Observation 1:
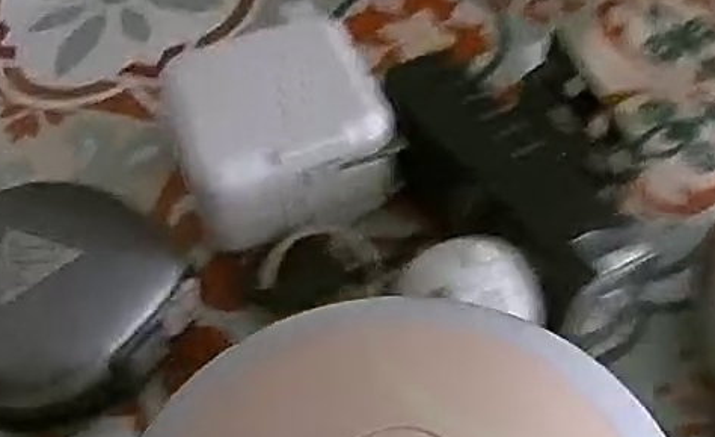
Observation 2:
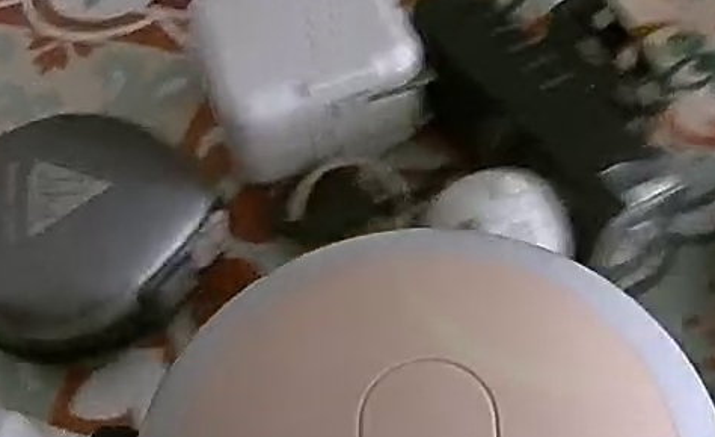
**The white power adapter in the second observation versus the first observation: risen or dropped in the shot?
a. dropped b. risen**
b. risen

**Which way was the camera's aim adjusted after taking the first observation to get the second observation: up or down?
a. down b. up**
a. down

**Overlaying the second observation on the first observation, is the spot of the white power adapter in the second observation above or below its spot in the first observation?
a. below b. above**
b. above

